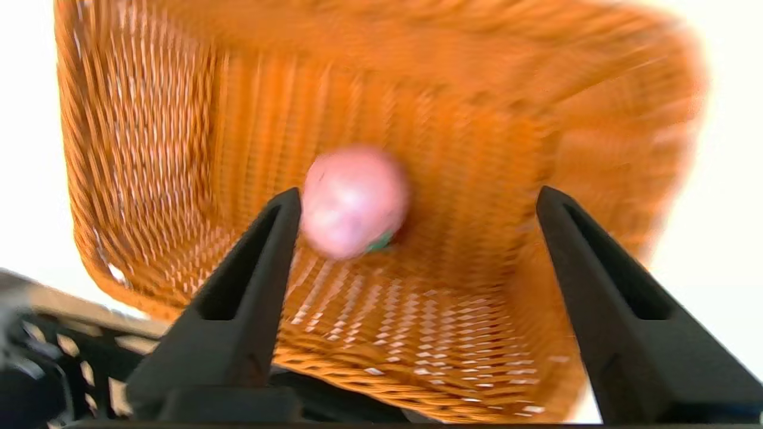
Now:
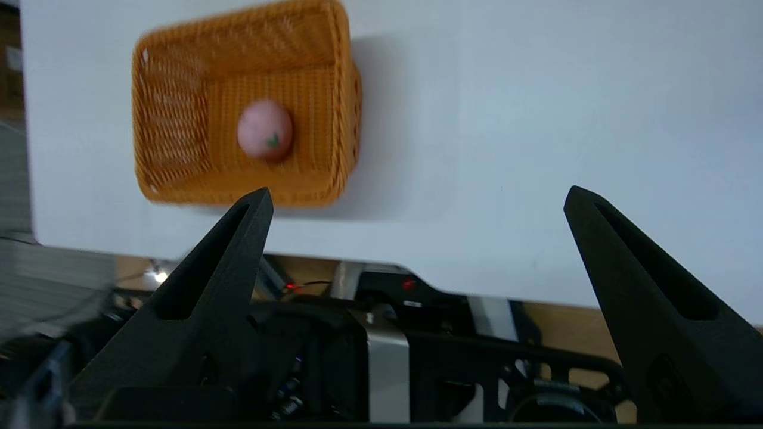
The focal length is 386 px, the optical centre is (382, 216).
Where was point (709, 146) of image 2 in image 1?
out of view
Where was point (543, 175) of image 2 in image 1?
out of view
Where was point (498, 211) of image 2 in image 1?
hidden
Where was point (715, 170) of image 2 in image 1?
out of view
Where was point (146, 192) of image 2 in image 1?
[103, 283]
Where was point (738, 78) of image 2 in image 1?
out of view
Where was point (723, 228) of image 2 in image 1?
out of view
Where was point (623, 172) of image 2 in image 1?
out of view
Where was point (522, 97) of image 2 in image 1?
out of view
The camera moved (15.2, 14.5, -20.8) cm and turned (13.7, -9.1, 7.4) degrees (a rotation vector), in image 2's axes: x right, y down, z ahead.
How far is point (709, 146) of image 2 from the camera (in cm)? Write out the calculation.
In image 1: out of view, so can't triangulate
Estimated depth ≈ 31.0 cm
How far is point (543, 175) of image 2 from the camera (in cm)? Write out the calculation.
In image 1: out of view, so can't triangulate
Estimated depth ≈ 36.0 cm
